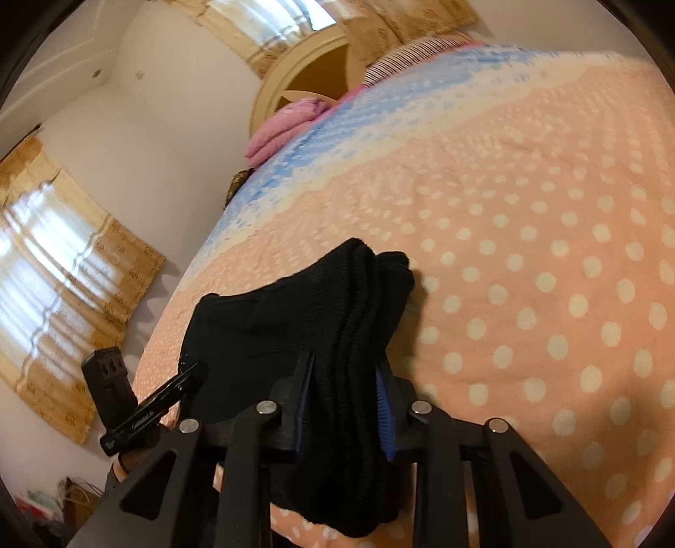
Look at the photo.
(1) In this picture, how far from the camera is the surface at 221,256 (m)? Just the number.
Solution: 0.62
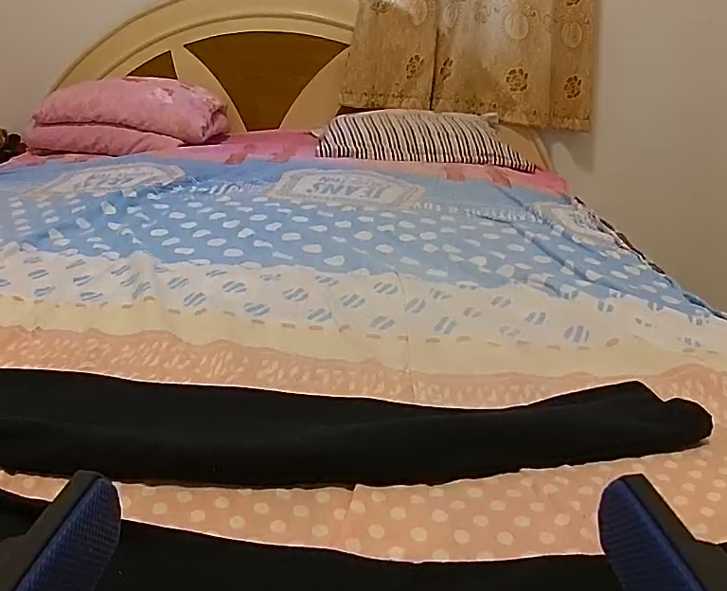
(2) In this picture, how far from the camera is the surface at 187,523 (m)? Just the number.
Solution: 0.32
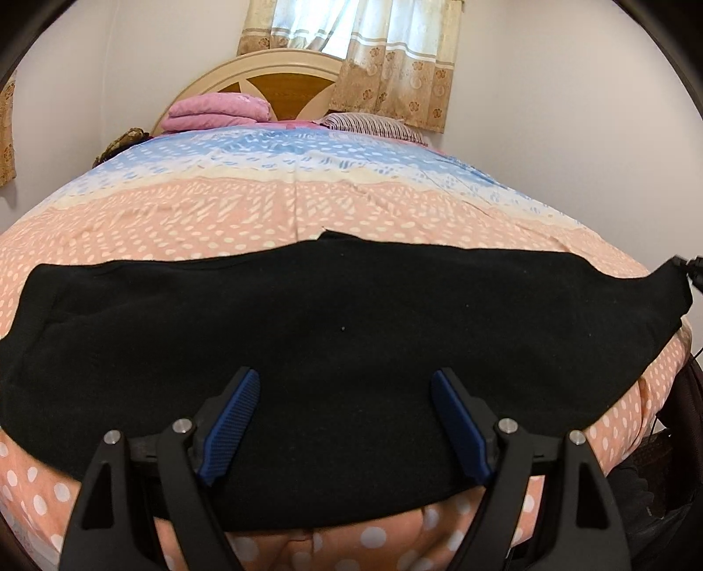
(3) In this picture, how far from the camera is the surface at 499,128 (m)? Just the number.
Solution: 1.55
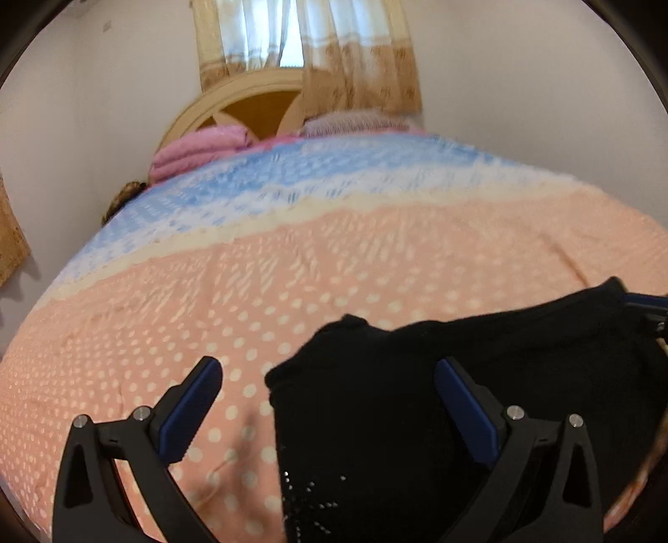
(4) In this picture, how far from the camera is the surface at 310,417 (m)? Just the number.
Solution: 0.09
